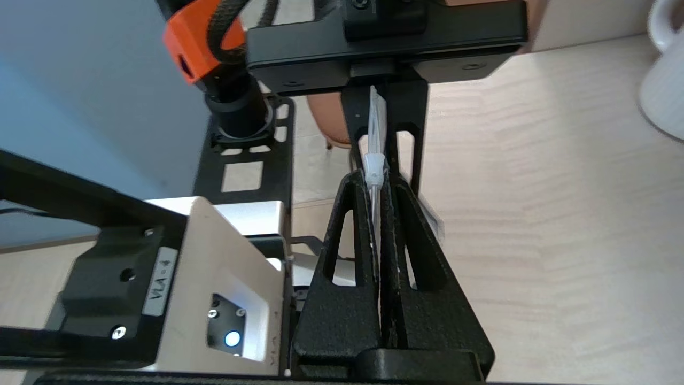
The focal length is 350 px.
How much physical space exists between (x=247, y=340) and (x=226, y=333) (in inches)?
2.27

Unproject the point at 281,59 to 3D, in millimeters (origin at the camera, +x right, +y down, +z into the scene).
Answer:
(-25, -52, 142)

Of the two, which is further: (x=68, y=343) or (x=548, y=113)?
(x=548, y=113)

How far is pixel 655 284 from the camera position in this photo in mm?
231

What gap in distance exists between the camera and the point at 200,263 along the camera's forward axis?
24.1 cm

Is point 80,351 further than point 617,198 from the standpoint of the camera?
No

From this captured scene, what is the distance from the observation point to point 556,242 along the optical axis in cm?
25.6

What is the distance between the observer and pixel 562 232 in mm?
259

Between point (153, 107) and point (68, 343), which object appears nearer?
point (68, 343)

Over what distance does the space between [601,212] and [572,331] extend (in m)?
0.097

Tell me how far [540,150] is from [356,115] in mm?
211

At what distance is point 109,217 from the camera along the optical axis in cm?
20.7

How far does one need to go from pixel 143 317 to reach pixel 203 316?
5.5 cm

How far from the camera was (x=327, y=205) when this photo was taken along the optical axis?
4.140 ft

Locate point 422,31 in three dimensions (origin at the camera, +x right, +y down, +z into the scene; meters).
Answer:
(0.031, -0.061, 0.135)

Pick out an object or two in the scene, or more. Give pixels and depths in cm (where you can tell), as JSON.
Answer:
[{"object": "white mug", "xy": [666, 79], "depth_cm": 27.0}, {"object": "white slider", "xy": [373, 170]}]

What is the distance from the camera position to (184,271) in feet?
0.722

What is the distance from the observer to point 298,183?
1.336 metres
